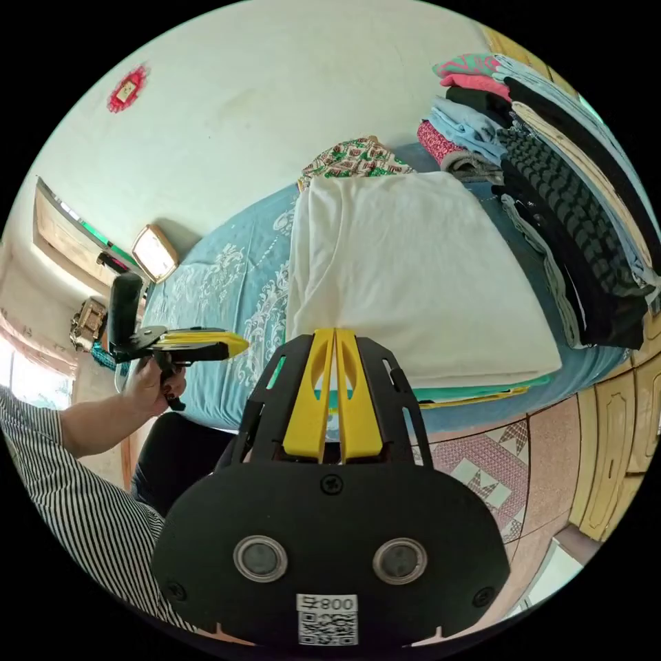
Q1. Need depth of the spot at (x=167, y=285) from the camera.
A1. About 105.7 cm

Q2. In terms of distance to the camera, which is greater: the spot at (x=471, y=215) or the spot at (x=403, y=451)?
A2. The spot at (x=471, y=215)

Q3. Where along the depth axis is the spot at (x=222, y=280), counting from the camera?
A3. About 71.1 cm

Q4. How far off is the spot at (x=403, y=451) from the spot at (x=471, y=215)?
A4. About 32.8 cm

